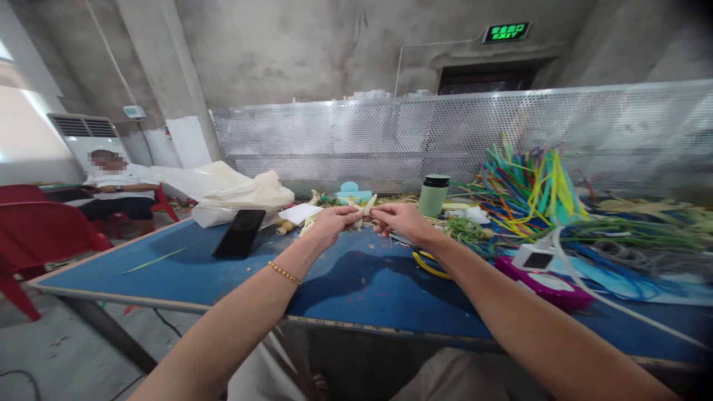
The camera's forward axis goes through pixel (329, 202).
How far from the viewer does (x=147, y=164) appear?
2978mm

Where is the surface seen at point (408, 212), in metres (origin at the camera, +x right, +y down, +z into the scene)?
(0.132, 0.023, 0.290)

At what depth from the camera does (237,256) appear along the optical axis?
37.7 cm

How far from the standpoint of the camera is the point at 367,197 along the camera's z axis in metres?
0.711

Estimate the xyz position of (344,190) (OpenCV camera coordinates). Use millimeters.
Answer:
(67, -63, 748)

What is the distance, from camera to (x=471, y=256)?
22.7 cm

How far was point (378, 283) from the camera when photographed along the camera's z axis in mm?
296

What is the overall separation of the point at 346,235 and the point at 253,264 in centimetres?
23.6

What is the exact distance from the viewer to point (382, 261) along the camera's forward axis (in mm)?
356

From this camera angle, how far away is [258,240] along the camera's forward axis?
452mm

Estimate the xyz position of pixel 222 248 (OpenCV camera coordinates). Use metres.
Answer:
(-0.243, 0.141, 0.395)

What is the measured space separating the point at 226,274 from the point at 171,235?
0.309 metres

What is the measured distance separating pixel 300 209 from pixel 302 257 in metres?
0.298

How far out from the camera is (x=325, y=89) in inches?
76.64

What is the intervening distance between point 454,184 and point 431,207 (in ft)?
0.982

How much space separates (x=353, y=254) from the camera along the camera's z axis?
15.09 inches
